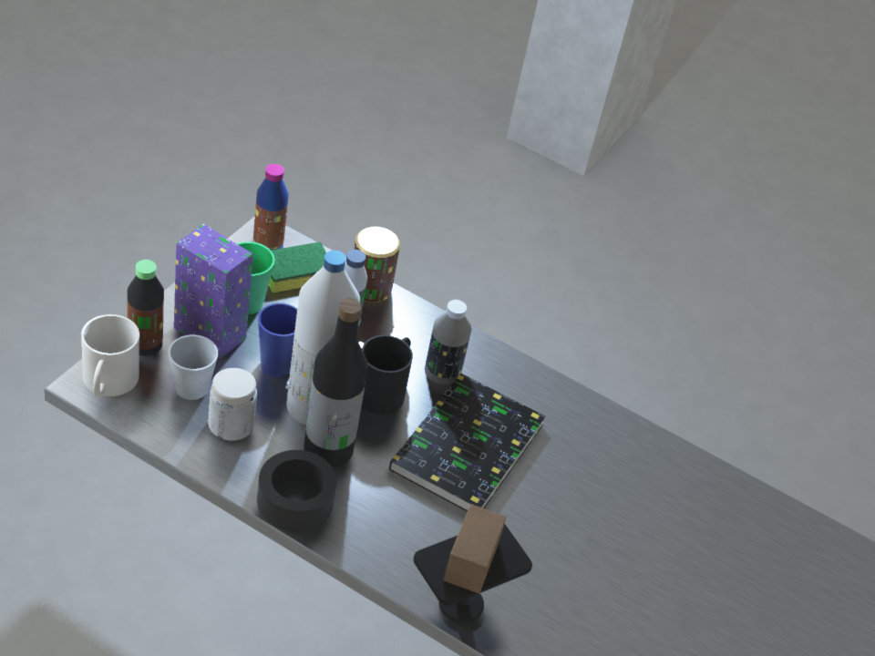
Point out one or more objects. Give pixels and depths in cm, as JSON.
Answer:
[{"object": "cup", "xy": [192, 365], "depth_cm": 222.4}, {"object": "book", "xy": [468, 444], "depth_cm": 219.7}]

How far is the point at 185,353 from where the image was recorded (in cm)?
220.6

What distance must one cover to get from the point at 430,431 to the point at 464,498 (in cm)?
13.5

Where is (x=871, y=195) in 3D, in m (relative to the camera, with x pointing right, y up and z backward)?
(1.326, 0.405, -4.397)

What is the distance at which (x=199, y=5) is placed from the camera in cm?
457.5

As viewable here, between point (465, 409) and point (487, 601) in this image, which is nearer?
point (487, 601)

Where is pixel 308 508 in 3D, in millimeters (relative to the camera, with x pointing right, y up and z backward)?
(-182, -255, -2030)

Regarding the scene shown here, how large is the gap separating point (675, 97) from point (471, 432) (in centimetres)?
265.4

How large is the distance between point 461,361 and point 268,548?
1.04 m

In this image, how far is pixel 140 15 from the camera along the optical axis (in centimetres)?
448.8

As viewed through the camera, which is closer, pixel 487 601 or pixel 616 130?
pixel 487 601

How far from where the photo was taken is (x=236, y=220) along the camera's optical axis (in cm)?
387.9

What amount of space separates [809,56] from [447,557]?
345.5 cm

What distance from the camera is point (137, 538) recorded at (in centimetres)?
310.3

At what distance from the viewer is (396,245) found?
7.740 ft

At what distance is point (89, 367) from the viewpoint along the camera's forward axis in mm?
2151

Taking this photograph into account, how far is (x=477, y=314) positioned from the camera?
375.9 cm
